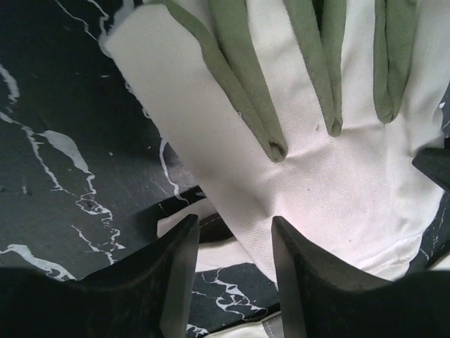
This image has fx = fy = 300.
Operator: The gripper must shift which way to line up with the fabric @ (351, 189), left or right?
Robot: Right
